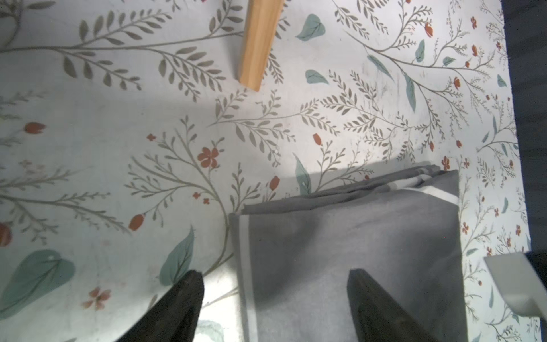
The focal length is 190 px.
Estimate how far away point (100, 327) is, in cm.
9.6
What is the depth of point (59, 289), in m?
0.091
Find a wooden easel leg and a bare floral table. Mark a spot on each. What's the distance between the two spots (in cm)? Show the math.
Wooden easel leg: pixel (259, 44), depth ≈ 10.5 cm
Bare floral table: pixel (118, 103), depth ≈ 10.5 cm
Gap across the image ≈ 8.3 cm
Depth gap = 10.5 - 10.5 = 0.0 cm
Straight-line distance = √(gap across the image² + depth gap²) = √(8.3² + 0.0²) = 8.3 cm
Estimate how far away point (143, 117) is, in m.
0.109
